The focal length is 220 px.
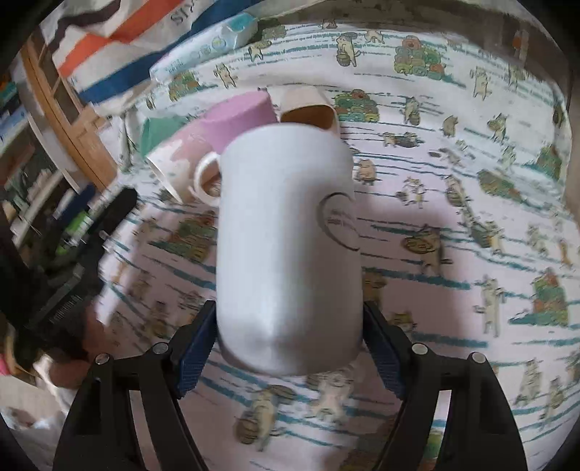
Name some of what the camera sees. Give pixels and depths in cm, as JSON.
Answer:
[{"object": "bed", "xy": [471, 253], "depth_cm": 14.5}, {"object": "white cup", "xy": [286, 253], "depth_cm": 8.4}]

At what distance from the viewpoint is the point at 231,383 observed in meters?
0.135

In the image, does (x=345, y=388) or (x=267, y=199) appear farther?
(x=345, y=388)

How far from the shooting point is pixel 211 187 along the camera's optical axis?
27.3 centimetres

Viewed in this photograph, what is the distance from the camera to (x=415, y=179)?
206 mm

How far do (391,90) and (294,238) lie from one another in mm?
300

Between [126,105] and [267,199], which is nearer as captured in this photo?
[267,199]

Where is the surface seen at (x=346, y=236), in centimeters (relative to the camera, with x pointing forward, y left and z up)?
(9.5, -2.4, 0.4)

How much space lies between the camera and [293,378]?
130 mm

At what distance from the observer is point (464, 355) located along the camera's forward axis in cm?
10.5

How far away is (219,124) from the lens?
150 millimetres

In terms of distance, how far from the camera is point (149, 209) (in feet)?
0.951

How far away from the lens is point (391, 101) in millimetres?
254

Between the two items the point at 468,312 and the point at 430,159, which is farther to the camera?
the point at 430,159

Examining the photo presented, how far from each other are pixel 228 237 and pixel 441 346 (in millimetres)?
151

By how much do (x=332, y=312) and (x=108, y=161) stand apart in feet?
4.438

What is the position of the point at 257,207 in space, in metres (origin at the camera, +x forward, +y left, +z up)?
(0.089, 0.013, 0.015)

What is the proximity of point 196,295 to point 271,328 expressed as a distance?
131mm
